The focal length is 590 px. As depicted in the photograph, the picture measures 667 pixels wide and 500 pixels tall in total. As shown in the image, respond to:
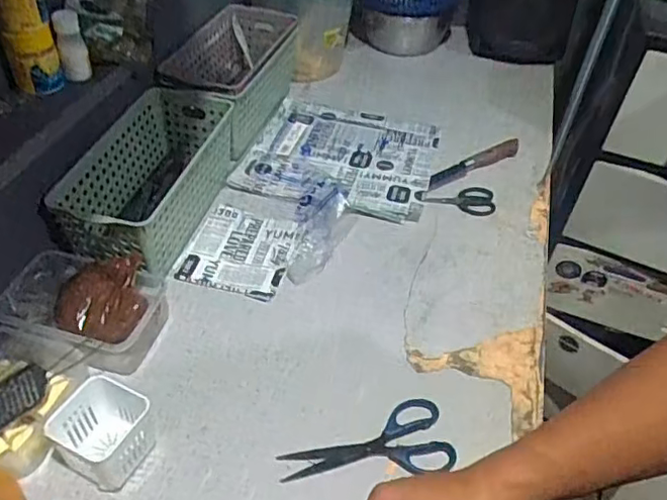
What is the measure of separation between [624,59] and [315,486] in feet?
3.27

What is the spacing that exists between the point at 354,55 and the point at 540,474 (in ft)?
3.14

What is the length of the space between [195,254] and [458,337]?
0.36m

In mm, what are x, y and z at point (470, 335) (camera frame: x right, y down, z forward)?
(167, 105, 725)

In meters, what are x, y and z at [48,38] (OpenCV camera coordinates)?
(-0.283, -0.210, 0.590)

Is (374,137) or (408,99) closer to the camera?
(374,137)

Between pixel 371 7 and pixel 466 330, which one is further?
pixel 371 7

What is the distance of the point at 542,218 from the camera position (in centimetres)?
89.0

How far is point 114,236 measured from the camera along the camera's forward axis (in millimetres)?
691

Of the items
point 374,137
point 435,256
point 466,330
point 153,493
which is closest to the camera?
point 153,493

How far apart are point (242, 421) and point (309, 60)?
0.77 metres

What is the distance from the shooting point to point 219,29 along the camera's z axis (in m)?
1.07

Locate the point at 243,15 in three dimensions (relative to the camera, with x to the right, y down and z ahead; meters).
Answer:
(-0.162, -0.421, 1.063)

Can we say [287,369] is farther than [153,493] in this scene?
Yes

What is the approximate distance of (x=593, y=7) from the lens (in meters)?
1.46

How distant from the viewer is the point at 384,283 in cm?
76.7

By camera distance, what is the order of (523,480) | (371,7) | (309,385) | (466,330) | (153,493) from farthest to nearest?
(371,7) → (466,330) → (309,385) → (153,493) → (523,480)

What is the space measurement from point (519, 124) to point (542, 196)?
0.907 ft

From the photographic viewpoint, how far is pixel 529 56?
121.4cm

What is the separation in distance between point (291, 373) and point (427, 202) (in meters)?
0.36

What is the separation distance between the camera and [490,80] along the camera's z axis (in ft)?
3.91

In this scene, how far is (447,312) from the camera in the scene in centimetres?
74.9

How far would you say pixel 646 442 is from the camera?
423 millimetres
